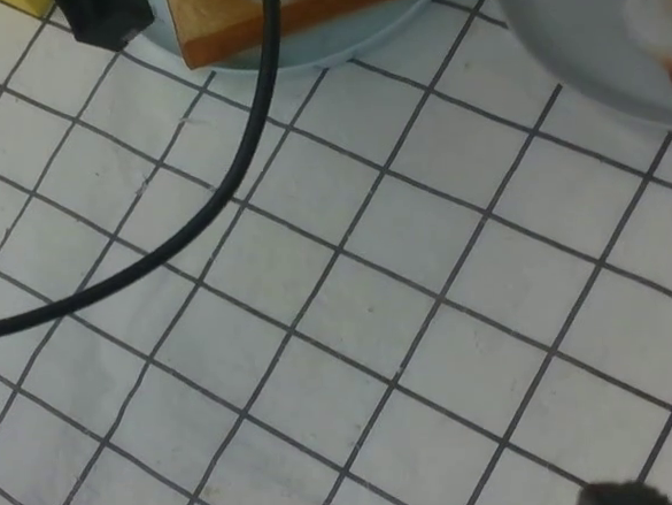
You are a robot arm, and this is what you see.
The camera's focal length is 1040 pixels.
[INFO] camera range to the point at (x=437, y=16): 46.9 centimetres
[INFO] depth to the point at (x=151, y=208): 46.7 centimetres
[INFO] straight-line distance the point at (x=491, y=427) to the point at (x=331, y=464): 6.4 centimetres
[INFO] lens-to-point at (x=331, y=464) distance: 41.1 centimetres
